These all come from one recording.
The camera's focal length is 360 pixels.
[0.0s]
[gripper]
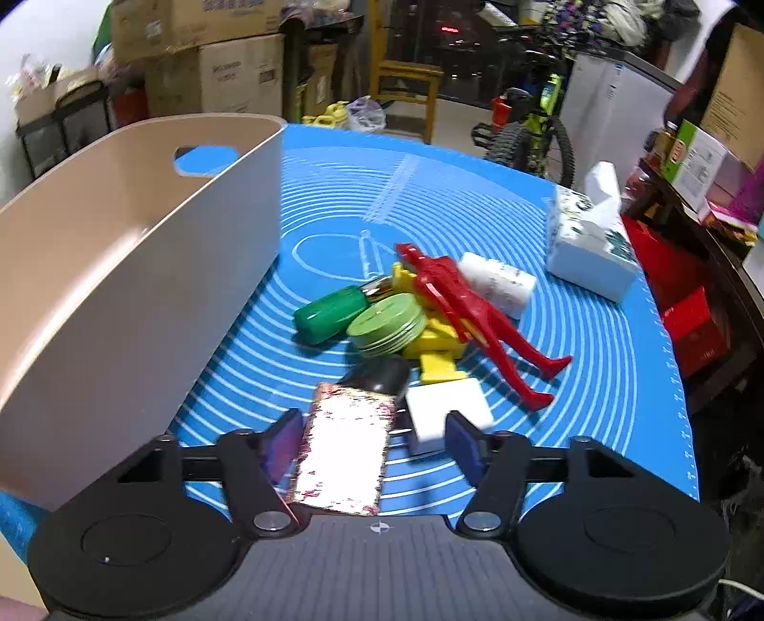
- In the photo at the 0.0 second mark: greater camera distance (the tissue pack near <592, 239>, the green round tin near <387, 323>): The tissue pack.
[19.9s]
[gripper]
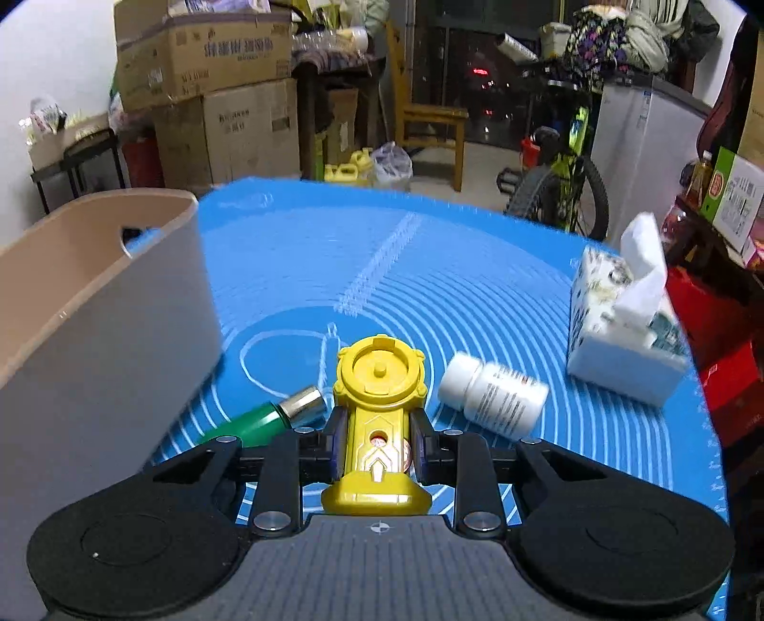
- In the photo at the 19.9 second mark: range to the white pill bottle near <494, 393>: 19.3 centimeters.
